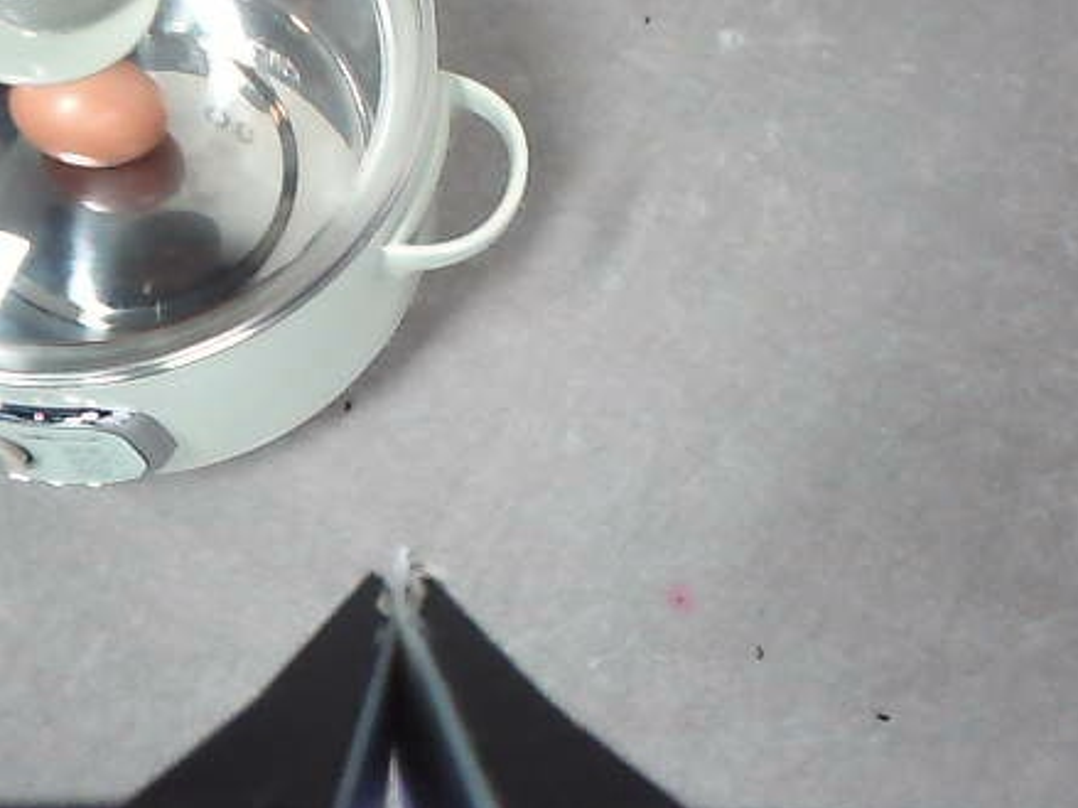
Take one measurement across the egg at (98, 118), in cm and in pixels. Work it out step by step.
Actual span: about 5.4 cm
Endpoints: (23, 136), (164, 103)
Apparent span = sqrt((164 - 23)^2 + (136 - 103)^2) = 145 px
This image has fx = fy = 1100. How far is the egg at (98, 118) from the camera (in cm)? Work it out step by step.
Depth = focal length * actual span / apparent span = 1100 * 5.4 / 145 = 41.0 cm
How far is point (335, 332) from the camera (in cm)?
37.6
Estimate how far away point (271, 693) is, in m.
0.097
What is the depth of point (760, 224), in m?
0.498
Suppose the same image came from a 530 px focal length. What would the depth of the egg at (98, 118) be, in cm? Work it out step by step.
Depth = focal length * actual span / apparent span = 530 * 5.4 / 145 = 19.7 cm
